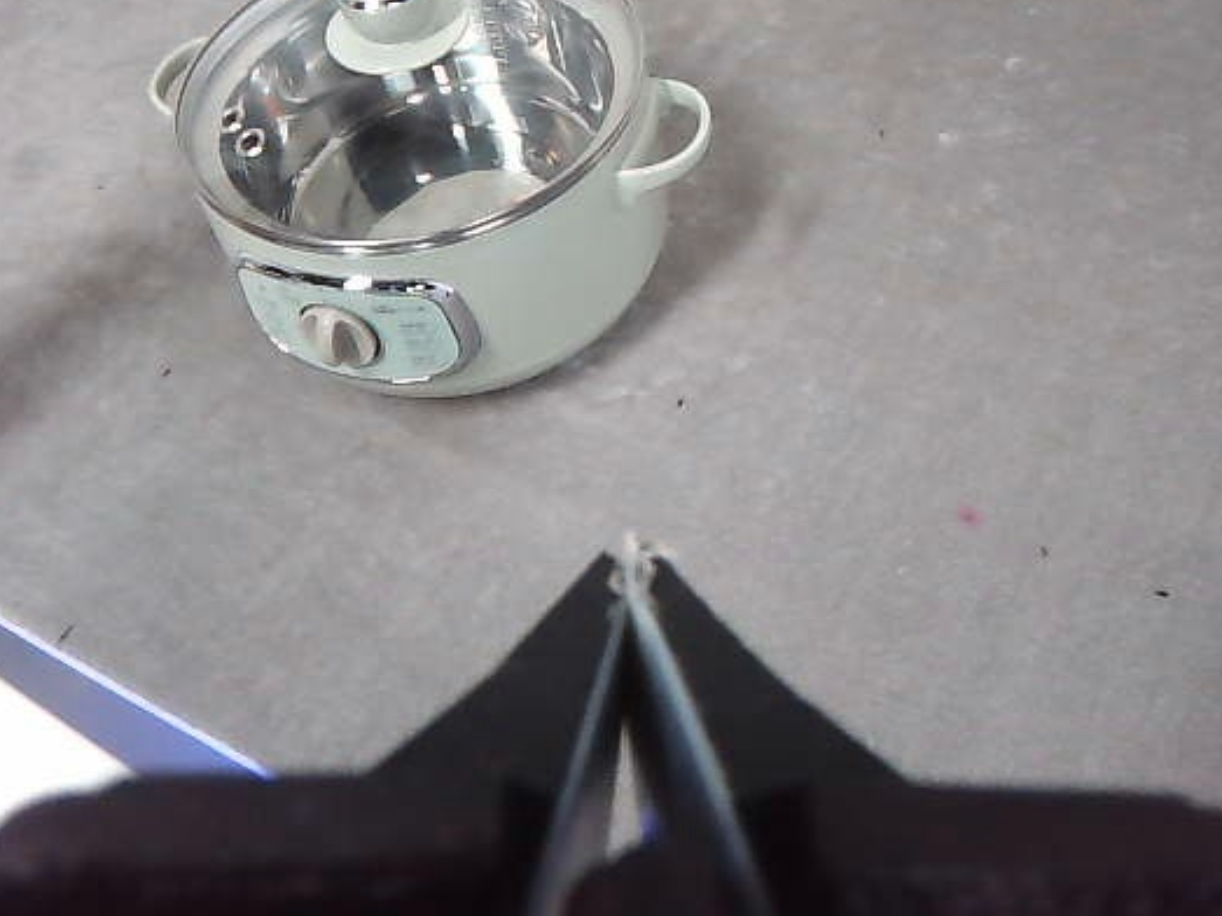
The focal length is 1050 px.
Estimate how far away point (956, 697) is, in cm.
46.1
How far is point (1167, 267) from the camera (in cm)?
58.0
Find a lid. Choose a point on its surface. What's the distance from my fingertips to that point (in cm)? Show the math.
Where the fingertips would meet: at (639, 576), depth: about 13.4 cm
Lid: at (417, 89), depth: about 60.1 cm
Ahead = object depth - fingertip depth = 60.1 - 13.4 = 46.7 cm
Right of the fingertips: about -12.7 cm
Down from the fingertips: about -18.7 cm
Straight-line distance = sqrt(ahead^2 + right^2 + down^2) = sqrt(46.7^2 + (-12.7)^2 + (-18.7)^2) = 51.9 cm
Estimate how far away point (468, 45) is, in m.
0.58
